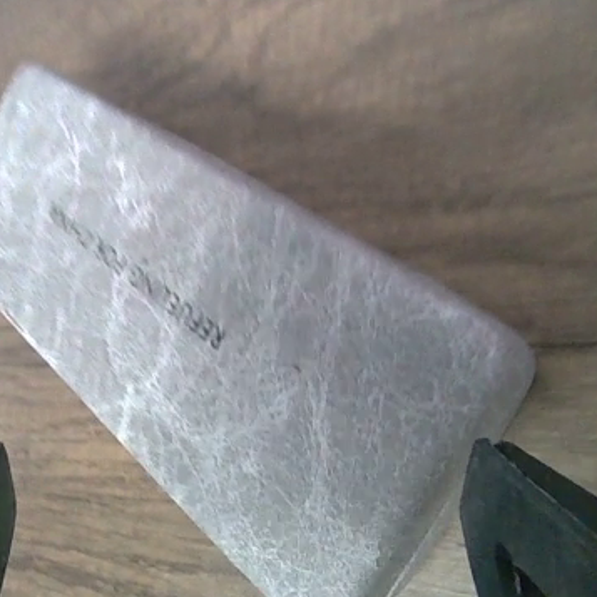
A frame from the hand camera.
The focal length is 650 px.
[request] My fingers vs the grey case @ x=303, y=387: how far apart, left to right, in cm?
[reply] My estimate is 1.2 centimetres right.
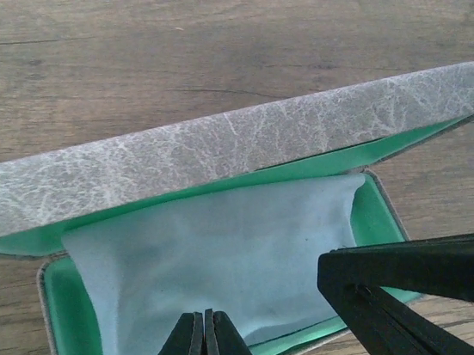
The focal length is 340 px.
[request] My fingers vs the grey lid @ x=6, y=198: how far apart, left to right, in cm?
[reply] My estimate is 4.2 centimetres left.
